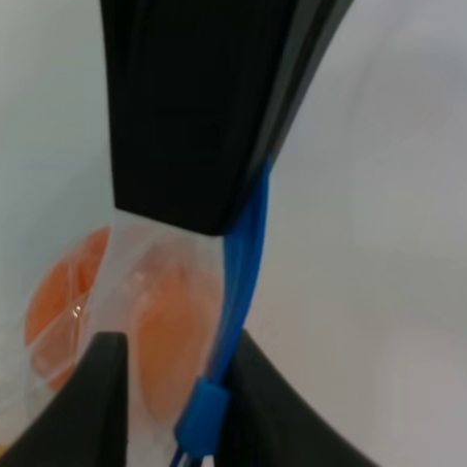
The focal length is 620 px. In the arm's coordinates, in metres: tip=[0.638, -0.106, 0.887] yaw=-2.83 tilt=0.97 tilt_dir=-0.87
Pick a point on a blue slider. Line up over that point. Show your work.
Blue slider: pixel (201, 412)
Where the gripper would land: (312, 437)
Error right in the picture ≈ 0.011 m, ignoring height (the point only appears left of the landing spot because of the viewpoint)
Error up in the picture ≈ -0.010 m, ignoring height (the point only appears above the landing spot because of the viewpoint)
Picture right, in the arm's axes = (cos(yaw), sin(yaw)) = (cos(-2.83), sin(-2.83)) = (-0.952, -0.307)
Picture up, in the arm's axes = (-sin(yaw), cos(yaw)) = (0.307, -0.952)
Move = error right · picture right + error up · picture up = 0.011 · (-0.952, -0.307) + (-0.010) · (0.307, -0.952) = (-0.014, 0.006) m
Target = tip + move = (0.638, -0.106) + (-0.014, 0.006) = (0.624, -0.100) m
Length of the move = √((-0.014)² + 0.006²) = 0.015 m
Lined up to begin with (within 0.02 m)? 0.015 < 0.02, so yes
